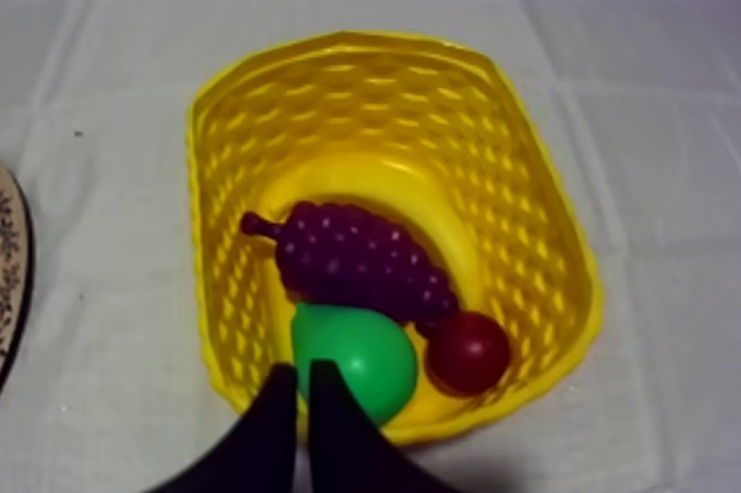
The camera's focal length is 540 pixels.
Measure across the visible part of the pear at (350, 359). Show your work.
True size: about 6.9 cm
Opposite edges: (292, 338), (416, 383)
Size in pixels = sqrt((416 - 292)^2 + (383 - 338)^2) = 132 px
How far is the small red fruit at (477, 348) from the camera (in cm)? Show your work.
True size: about 4.6 cm
Opposite edges: (429, 372), (506, 335)
Size in pixels = sqrt((506 - 429)^2 + (372 - 335)^2) = 85 px
Depth = focal length * true size / size in pixels = 540 * 4.6 / 85 = 29.2 cm
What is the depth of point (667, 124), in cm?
39.0
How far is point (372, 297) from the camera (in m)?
0.279
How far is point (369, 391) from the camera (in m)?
0.251
